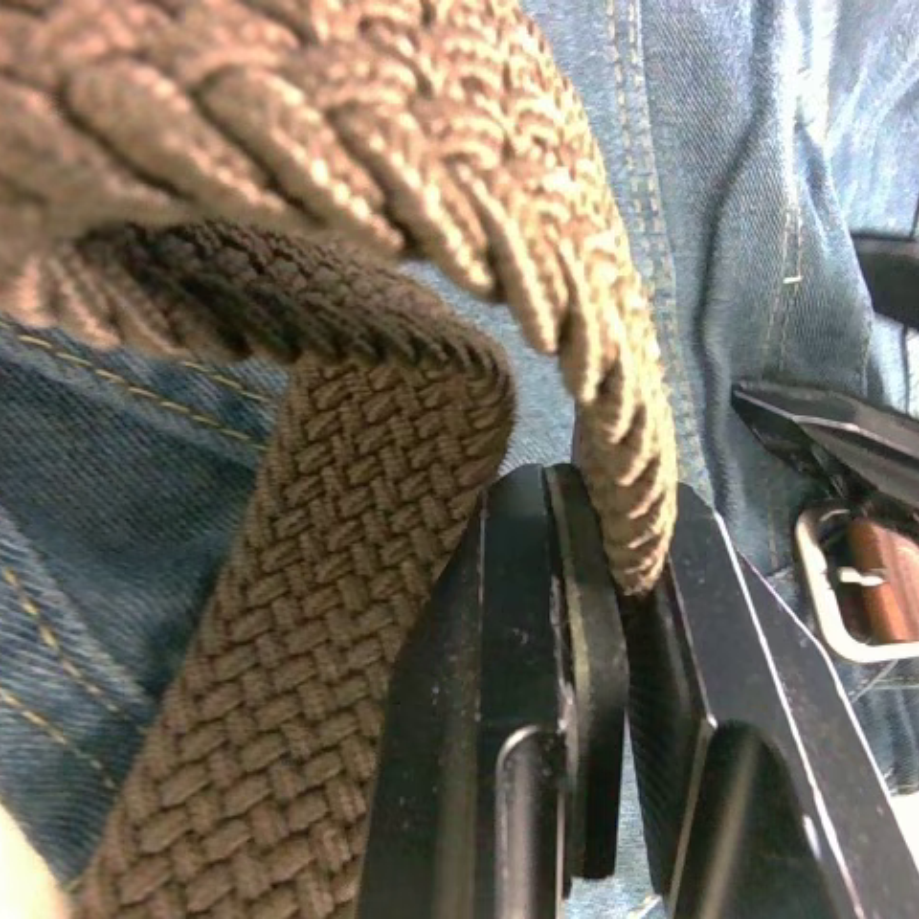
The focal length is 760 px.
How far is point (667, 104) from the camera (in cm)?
16.1
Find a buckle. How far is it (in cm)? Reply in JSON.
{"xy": [883, 592], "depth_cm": 19.6}
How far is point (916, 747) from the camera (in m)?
0.222
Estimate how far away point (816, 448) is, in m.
0.180
